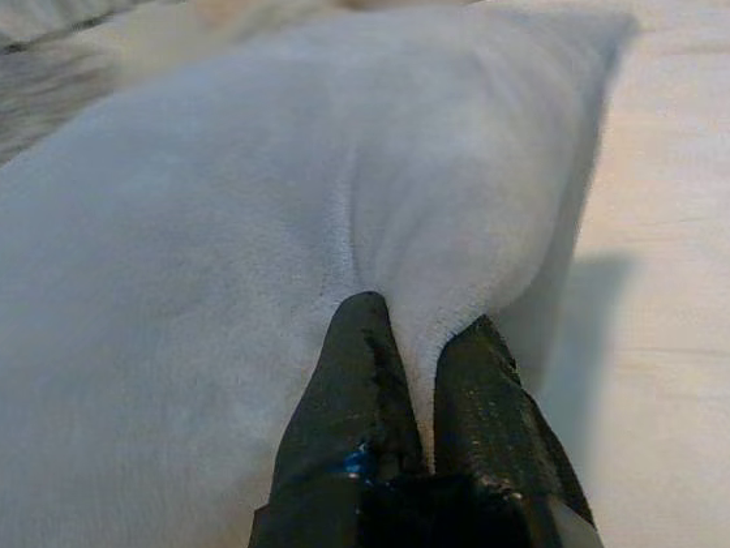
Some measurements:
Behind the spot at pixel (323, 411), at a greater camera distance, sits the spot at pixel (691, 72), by 50 cm.
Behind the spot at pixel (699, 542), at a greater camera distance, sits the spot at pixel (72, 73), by 25 cm.
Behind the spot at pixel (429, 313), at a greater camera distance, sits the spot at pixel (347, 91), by 6 cm.
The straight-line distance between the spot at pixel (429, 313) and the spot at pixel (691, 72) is 64 cm.
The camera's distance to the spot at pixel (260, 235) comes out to 12 cm.
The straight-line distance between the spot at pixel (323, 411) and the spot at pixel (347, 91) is 9 cm.
